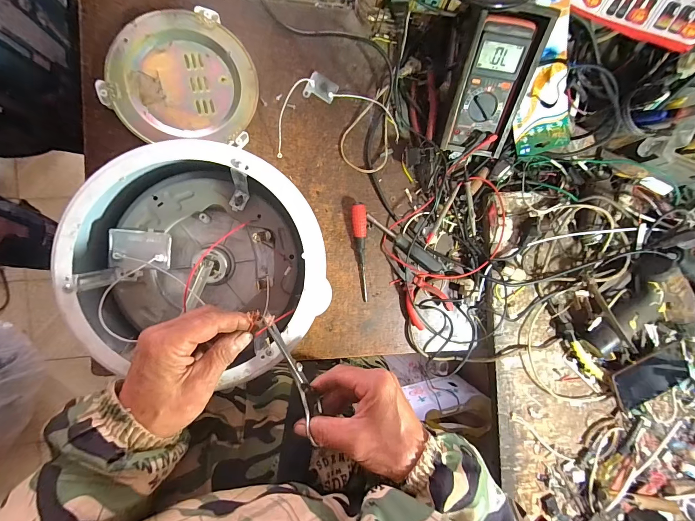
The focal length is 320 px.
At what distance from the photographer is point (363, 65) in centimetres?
54.4

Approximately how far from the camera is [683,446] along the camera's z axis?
24.55 inches

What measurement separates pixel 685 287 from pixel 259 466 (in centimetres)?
67.1

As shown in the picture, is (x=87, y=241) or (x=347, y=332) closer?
(x=87, y=241)

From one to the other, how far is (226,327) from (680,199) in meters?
0.858

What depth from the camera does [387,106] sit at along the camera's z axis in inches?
21.33

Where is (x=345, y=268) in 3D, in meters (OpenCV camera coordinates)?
(-0.004, 0.014, 0.544)

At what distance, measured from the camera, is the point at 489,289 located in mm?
568

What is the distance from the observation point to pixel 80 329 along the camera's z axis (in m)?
0.295

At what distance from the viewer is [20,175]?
1.040 metres

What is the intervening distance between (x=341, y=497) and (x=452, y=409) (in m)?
0.913

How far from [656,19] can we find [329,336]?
66.6 centimetres

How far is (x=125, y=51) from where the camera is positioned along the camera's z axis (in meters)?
0.453

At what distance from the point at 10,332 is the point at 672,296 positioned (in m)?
1.653

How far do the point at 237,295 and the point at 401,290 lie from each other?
11.23 inches

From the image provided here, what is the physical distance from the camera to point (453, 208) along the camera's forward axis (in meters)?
0.561

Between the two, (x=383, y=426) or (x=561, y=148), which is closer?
(x=383, y=426)

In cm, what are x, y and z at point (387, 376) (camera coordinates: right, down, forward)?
(3.8, 11.1, 30.5)

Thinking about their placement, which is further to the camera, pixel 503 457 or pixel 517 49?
pixel 503 457

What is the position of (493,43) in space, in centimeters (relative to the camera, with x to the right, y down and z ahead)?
(20.8, -31.0, 45.7)

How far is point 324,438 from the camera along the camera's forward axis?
0.941 feet

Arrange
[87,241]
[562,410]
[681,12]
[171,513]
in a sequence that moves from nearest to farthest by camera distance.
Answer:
[171,513] < [87,241] < [681,12] < [562,410]

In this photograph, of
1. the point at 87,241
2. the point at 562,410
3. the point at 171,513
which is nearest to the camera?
the point at 171,513
